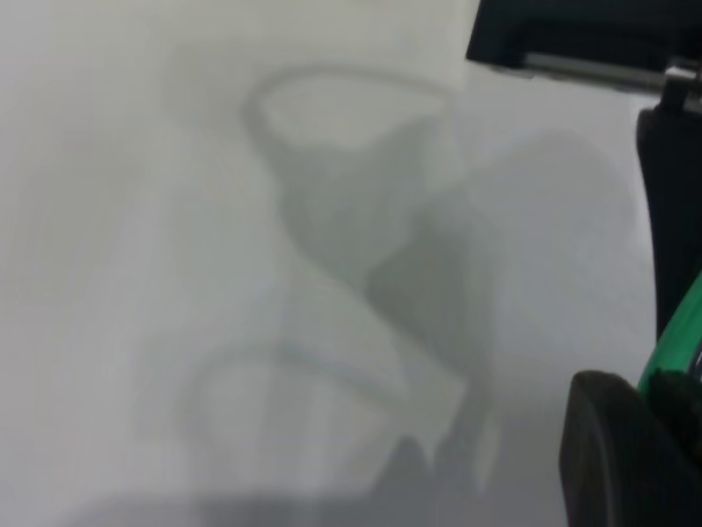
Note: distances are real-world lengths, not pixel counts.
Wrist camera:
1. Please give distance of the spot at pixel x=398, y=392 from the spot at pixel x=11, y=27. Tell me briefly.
16.6 cm or so.
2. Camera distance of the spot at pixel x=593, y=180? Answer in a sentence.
The spot at pixel x=593, y=180 sits about 24.0 cm away.
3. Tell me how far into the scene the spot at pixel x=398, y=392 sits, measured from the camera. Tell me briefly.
Maybe 20.0 cm.
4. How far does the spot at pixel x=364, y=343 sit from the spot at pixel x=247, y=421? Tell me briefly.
Around 3.9 cm.
